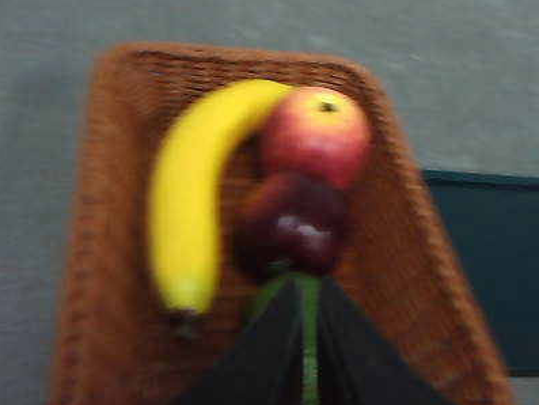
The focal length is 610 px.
- From the gripper's fingertips, which is farther away: the banana or the brown wicker basket @ (120,366)?
= banana
- To place the red-orange apple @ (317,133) at the banana, which direction across the image would it travel, left or right?
= left
- Along the gripper's pointing axis, does a displacement of 14 in bring the fingertips beyond the plane level with the red-orange apple? True or false?
= True
- To bring the red-orange apple over to the brown wicker basket @ (120,366), does the robot need to move it down or up in the image?
= down
